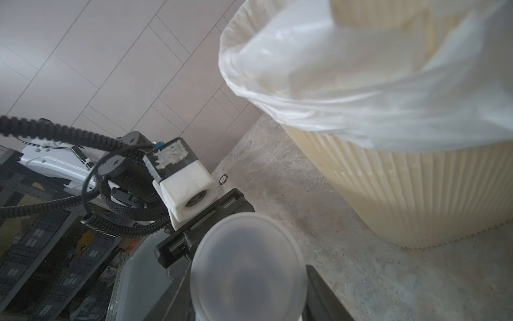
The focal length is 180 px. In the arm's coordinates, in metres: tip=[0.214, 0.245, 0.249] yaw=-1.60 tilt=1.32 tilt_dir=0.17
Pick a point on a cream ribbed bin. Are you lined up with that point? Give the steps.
Cream ribbed bin: at (426, 199)
Going straight down, the gripper lands at: (249, 273)
Error right in the picture ≈ 0.100 m
Error up in the picture ≈ 0.049 m
Picture right, in the arm's axes = (cos(yaw), sin(yaw)) = (cos(-1.60), sin(-1.60)) = (-0.029, -1.000)
Picture up, in the arm's axes = (-sin(yaw), cos(yaw)) = (1.000, -0.029)
Move = error right · picture right + error up · picture up = 0.100 · (-0.029, -1.000) + 0.049 · (1.000, -0.029) = (0.046, -0.101) m
Target = tip + move = (0.214, 0.245) + (0.046, -0.101) = (0.260, 0.144) m
Length of the move = √(0.046² + (-0.101)²) = 0.111 m
Lined up (within 0.02 m)? 0.111 ≥ 0.02, so no
